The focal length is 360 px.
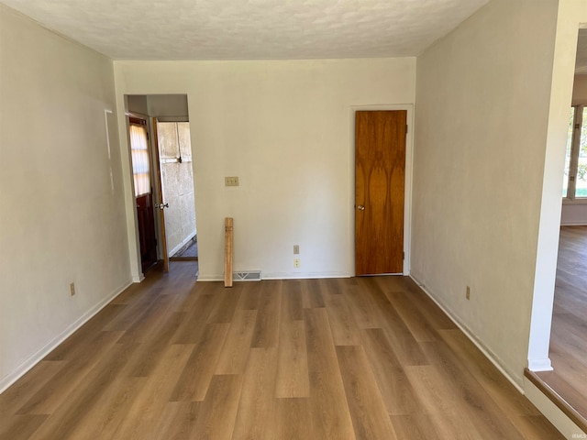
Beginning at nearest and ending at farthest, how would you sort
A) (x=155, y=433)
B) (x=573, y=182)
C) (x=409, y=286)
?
(x=155, y=433) < (x=409, y=286) < (x=573, y=182)

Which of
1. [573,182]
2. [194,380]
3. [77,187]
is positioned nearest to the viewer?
[194,380]

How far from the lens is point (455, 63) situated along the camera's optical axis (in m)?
3.11

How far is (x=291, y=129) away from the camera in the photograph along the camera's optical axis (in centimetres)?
418

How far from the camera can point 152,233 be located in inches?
206

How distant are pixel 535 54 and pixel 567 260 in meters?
3.65

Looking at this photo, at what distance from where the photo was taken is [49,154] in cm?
287

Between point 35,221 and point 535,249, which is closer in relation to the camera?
point 535,249

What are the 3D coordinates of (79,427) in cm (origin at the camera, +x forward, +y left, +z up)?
(203, 120, -117)

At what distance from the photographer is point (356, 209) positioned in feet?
14.1

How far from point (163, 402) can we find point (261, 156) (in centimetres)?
277

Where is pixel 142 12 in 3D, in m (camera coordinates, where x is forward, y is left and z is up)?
(2.63, 1.10, 1.51)

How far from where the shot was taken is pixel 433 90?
360 cm

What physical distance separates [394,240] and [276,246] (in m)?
1.44

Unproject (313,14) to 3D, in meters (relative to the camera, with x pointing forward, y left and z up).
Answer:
(2.71, -0.15, 1.54)

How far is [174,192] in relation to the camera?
595 centimetres

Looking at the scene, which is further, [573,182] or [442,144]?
[573,182]

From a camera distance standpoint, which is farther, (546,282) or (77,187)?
(77,187)

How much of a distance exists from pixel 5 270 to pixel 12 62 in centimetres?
143

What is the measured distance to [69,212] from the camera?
3131mm

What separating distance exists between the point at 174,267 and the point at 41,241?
7.64 feet

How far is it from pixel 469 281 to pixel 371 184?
5.54 ft

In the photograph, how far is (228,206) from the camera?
4301 mm
